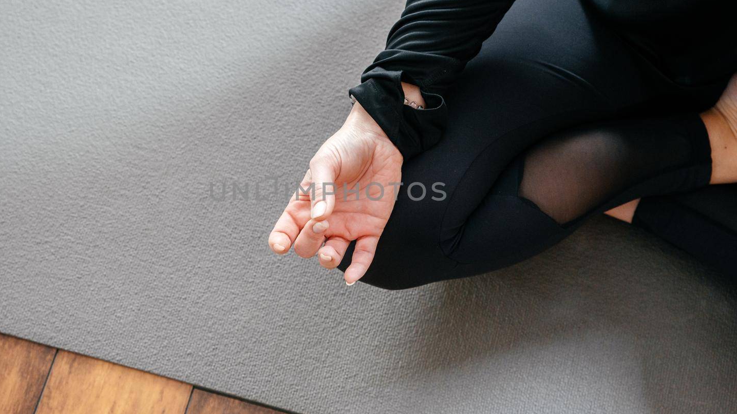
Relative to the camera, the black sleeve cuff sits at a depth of 635 millimetres.
